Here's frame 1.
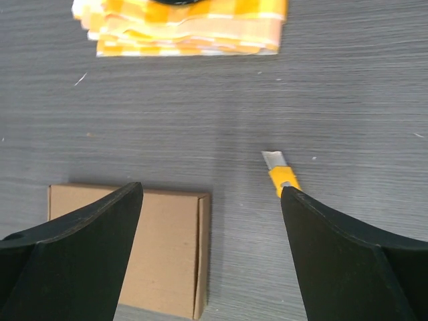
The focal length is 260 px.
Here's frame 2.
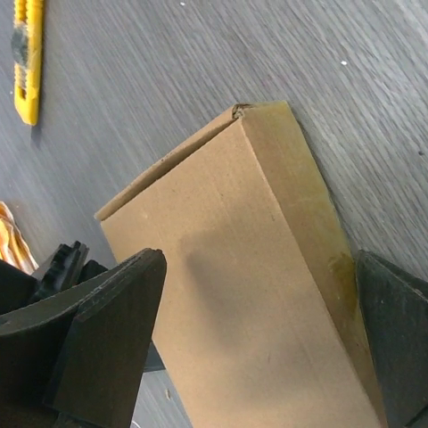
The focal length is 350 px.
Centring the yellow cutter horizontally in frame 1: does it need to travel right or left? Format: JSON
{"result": "left"}
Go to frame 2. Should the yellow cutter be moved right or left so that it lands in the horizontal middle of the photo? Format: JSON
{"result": "right"}
